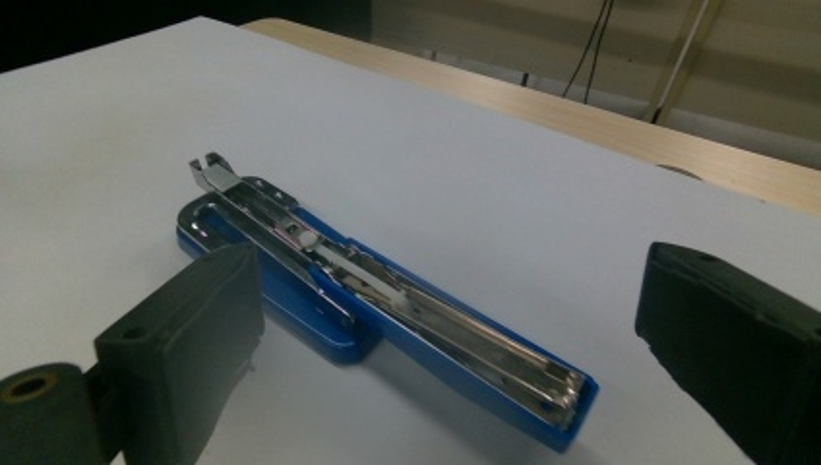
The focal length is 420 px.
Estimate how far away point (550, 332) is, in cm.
18.8
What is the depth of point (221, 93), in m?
0.36
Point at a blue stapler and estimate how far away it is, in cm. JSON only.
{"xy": [345, 297], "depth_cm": 16.6}
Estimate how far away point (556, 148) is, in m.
0.30
